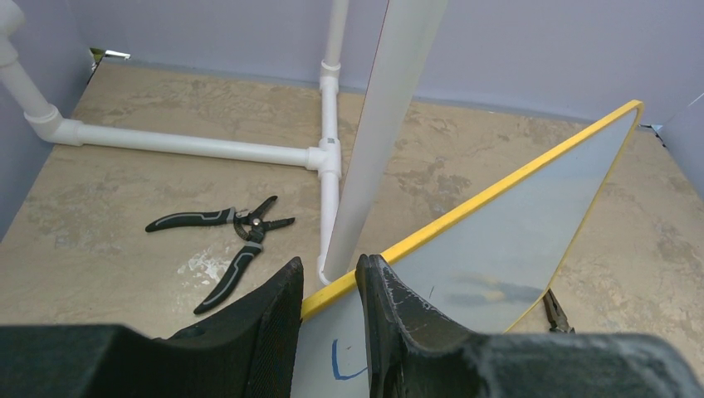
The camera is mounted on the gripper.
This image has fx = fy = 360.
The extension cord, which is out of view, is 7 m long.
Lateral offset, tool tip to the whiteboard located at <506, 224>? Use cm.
right: 10.5 cm
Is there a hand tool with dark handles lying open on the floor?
Yes, a hand tool with dark handles is lying open there.
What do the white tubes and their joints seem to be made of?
White plastic
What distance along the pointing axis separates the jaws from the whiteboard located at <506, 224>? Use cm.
6.2 cm
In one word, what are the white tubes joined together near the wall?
Pipes
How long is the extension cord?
7 m
